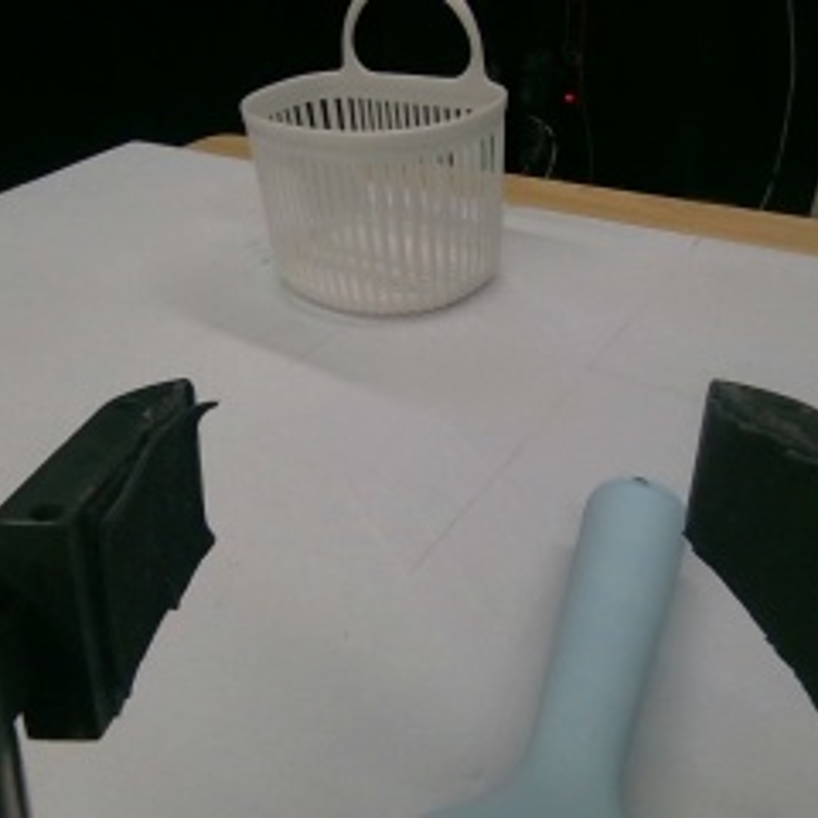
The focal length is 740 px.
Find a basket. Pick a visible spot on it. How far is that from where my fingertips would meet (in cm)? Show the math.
Where the fingertips would meet: pixel (445, 465), depth ~ 11.2 cm
Basket: pixel (376, 144), depth ~ 30.7 cm
Ahead = object depth - fingertip depth = 30.7 - 11.2 = 19.5 cm
Right of the fingertips ~ -1.3 cm
Down from the fingertips ~ -11.9 cm
Distance = sqrt(ahead**2 + right**2 + down**2) = sqrt(19.5**2 + (-1.3)**2 + (-11.9)**2) = 22.9 cm
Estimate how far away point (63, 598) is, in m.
0.07
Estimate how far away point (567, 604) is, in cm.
19.3
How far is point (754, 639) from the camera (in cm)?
20.4
